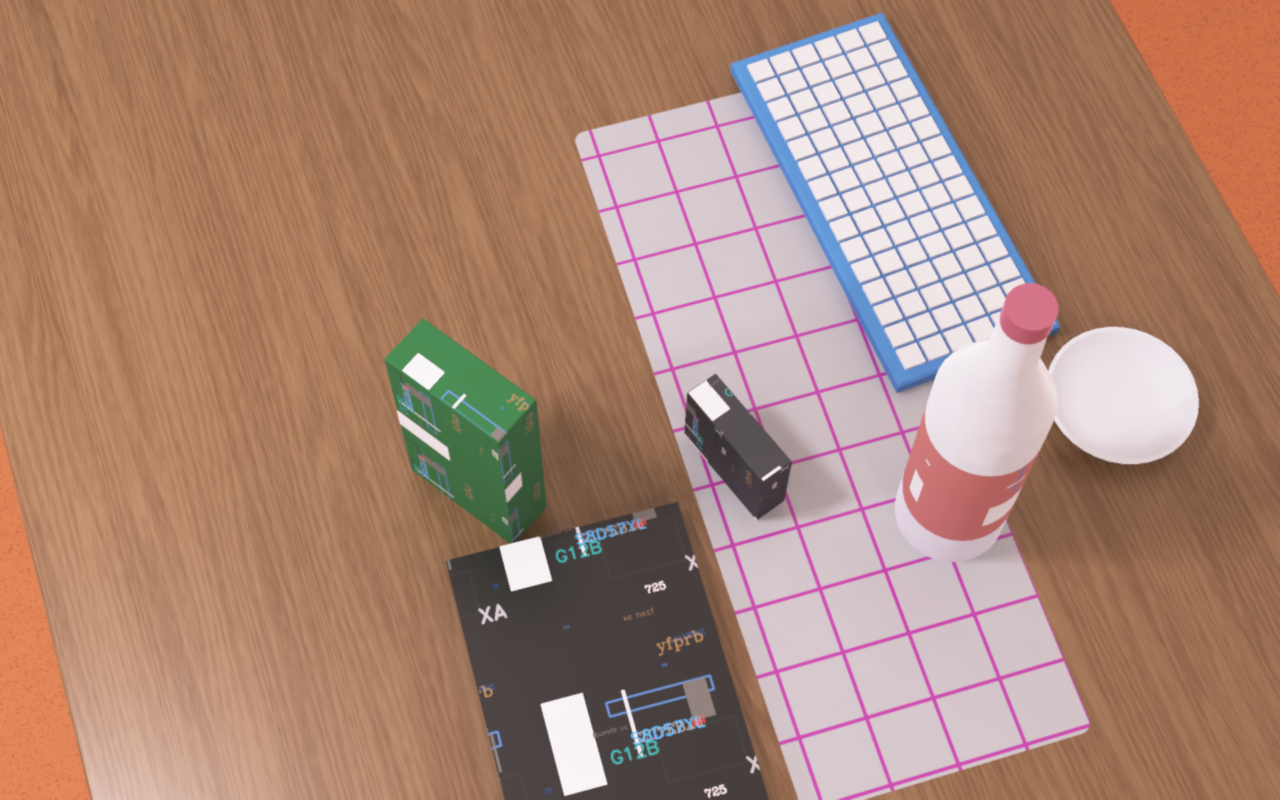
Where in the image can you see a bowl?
(1123, 395)

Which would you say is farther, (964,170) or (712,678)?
(964,170)

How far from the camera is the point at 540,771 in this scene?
1.248 m

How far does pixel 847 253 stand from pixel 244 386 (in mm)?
448

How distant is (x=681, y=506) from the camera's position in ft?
4.417

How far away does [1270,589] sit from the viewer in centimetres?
132.3

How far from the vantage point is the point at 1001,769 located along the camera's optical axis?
1268 millimetres

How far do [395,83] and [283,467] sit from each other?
33.1 cm

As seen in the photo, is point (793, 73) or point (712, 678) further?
point (793, 73)

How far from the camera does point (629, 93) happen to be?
1495mm

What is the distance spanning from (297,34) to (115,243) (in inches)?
8.87

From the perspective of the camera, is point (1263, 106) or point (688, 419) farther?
point (1263, 106)

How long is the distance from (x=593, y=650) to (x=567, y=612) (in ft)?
0.105

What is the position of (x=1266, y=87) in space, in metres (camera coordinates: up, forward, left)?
(0.377, 2.324, -0.756)

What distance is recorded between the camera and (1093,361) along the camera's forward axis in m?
1.390

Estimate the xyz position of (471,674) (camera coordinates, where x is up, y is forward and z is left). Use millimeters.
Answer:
(-184, 1293, 113)

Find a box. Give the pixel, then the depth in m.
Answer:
(468, 430), 1.196 m

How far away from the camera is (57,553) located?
1.328 m

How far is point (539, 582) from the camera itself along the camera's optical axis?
51.34 inches
